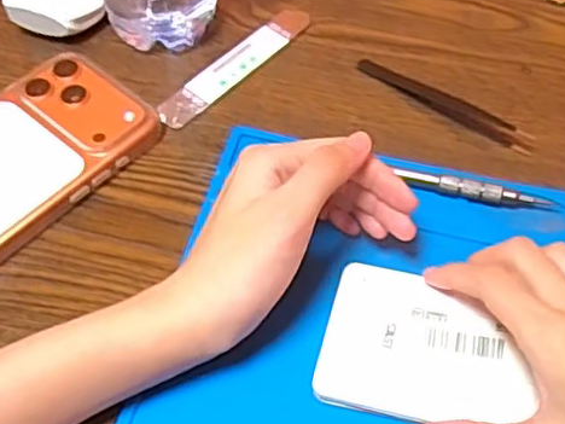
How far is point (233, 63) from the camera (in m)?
0.417
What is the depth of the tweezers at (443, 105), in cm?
40.8
